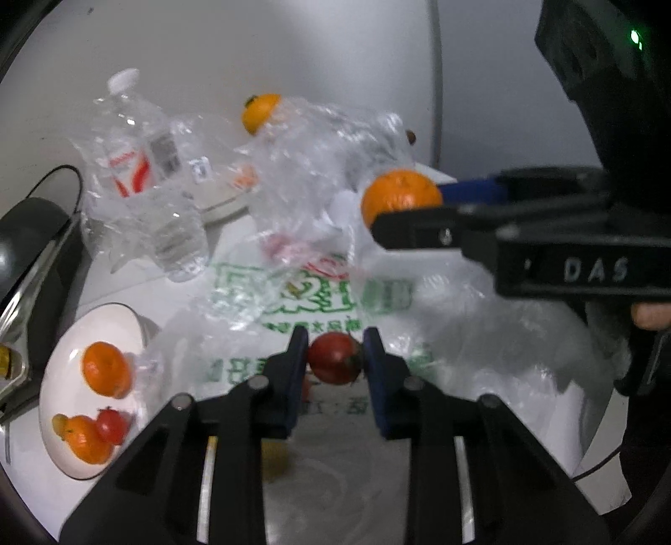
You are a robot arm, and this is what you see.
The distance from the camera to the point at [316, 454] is 5 in.
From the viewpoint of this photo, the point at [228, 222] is 13 in away.
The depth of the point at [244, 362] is 7 in.
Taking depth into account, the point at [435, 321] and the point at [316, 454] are 5 in apart.
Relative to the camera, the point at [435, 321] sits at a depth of 7 in.
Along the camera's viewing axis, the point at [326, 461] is 5 in out.
